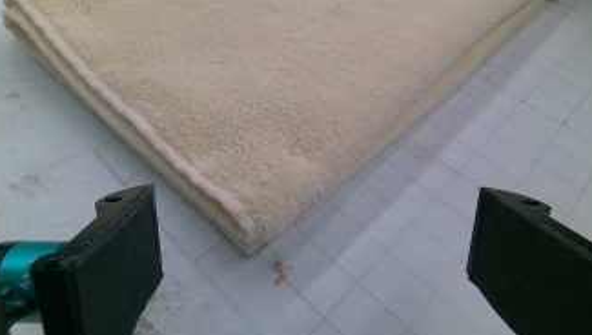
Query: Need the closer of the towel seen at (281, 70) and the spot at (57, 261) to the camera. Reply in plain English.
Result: Of the spot at (57, 261) and the towel seen at (281, 70), the one nearer the lens is the spot at (57, 261).
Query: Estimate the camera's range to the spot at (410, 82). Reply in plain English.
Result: The spot at (410, 82) appears at a camera distance of 186 millimetres.
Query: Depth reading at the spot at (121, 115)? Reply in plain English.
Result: Judging by eye, the spot at (121, 115) is 160 millimetres from the camera.
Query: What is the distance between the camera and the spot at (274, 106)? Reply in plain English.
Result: The estimated depth of the spot at (274, 106) from the camera is 167 millimetres.
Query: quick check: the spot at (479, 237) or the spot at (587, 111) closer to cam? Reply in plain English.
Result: In this photo, of the spot at (479, 237) and the spot at (587, 111), the one closer to the camera is the spot at (479, 237).
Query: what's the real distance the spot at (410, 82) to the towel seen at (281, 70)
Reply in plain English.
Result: The Euclidean distance from the spot at (410, 82) to the towel seen at (281, 70) measures 60 millimetres.
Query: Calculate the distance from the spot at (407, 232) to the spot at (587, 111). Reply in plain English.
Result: A straight line from the spot at (407, 232) to the spot at (587, 111) would be 152 millimetres long.
